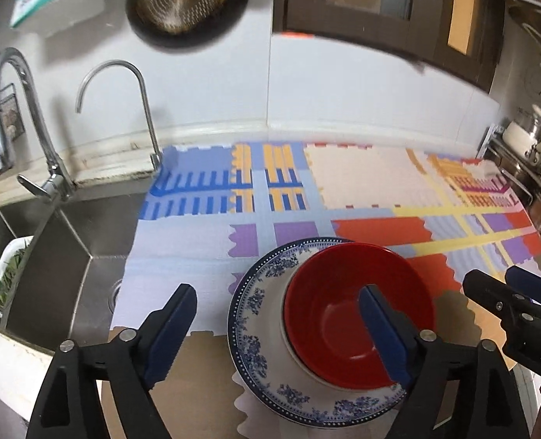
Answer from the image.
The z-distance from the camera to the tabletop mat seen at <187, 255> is 0.302 metres.
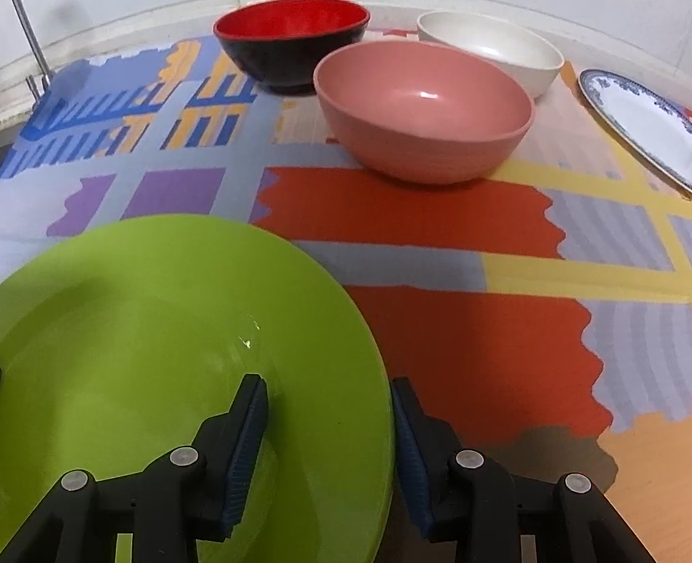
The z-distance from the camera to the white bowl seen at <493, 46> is 0.294 metres.
